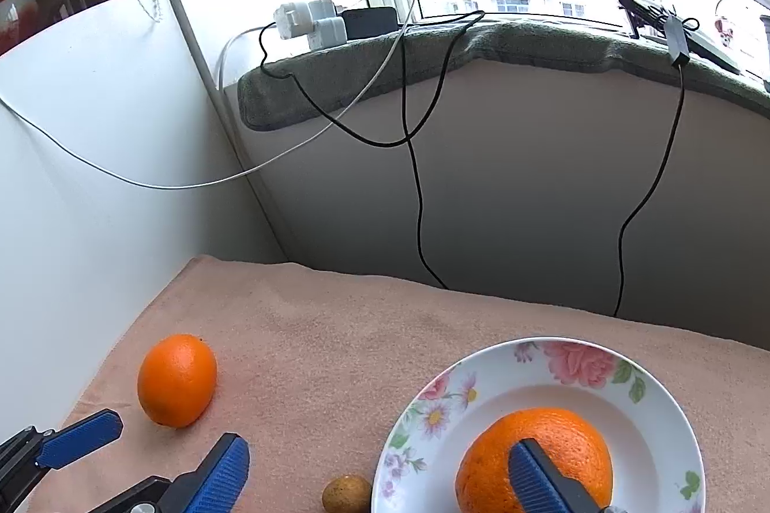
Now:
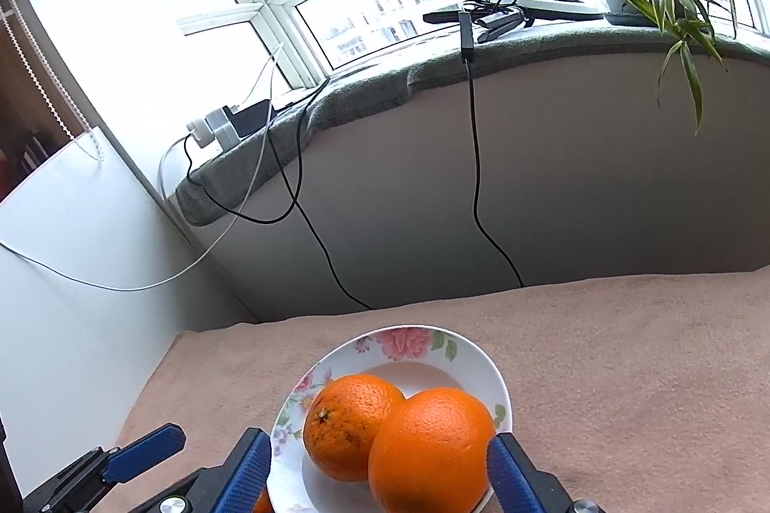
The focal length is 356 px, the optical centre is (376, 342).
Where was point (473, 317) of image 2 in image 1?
[632, 348]
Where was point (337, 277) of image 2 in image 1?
[419, 236]
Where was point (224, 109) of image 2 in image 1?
[329, 4]
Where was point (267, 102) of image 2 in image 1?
[392, 11]
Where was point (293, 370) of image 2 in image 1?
[384, 353]
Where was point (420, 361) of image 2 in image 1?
[595, 393]
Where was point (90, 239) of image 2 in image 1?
[114, 113]
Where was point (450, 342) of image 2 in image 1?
[638, 380]
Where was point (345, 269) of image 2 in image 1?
[434, 230]
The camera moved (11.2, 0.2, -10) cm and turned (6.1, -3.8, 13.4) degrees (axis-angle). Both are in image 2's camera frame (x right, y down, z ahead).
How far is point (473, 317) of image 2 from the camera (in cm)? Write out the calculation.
Same point in image 1: (632, 348)
Lens distortion: too large to triangulate
Depth ≈ 29.3 cm
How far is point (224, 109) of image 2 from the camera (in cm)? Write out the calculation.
Same point in image 1: (329, 4)
Lens distortion: too large to triangulate
Depth ≈ 42.5 cm
